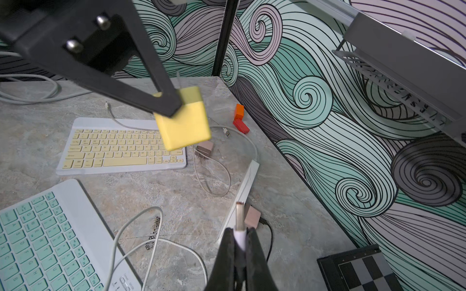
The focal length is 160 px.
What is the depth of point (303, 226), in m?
0.438
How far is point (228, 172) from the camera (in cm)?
45.7
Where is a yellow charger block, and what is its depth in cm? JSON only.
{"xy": [185, 129], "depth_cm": 13.8}
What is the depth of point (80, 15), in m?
0.092
